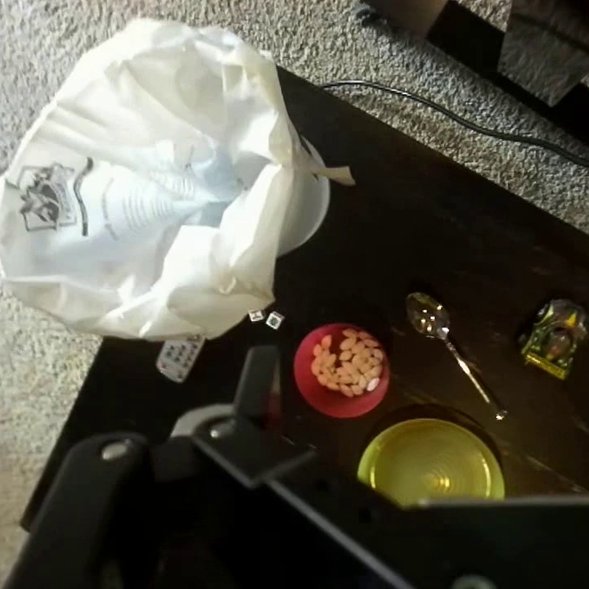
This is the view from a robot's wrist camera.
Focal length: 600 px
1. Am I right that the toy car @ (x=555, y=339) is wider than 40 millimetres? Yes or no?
Yes.
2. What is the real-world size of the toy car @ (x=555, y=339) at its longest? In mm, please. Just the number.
86
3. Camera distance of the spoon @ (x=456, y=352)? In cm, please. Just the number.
75.3
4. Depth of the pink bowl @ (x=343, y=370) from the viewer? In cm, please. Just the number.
79.4
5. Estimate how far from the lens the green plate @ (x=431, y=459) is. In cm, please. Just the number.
78.4
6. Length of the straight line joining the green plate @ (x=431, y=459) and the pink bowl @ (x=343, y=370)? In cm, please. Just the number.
16.4
